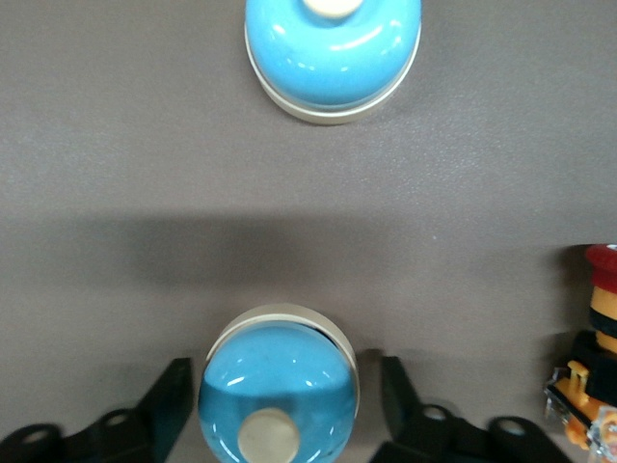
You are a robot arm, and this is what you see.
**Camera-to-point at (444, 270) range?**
150 millimetres

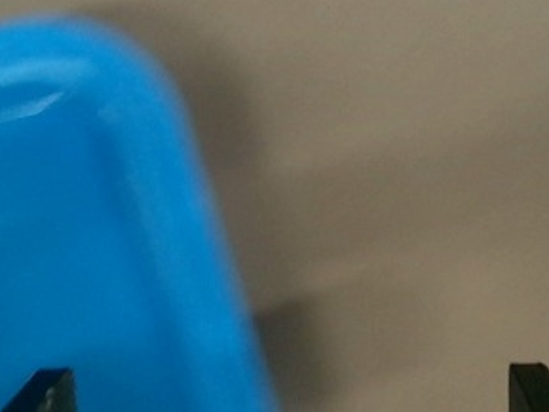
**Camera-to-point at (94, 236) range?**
231 millimetres

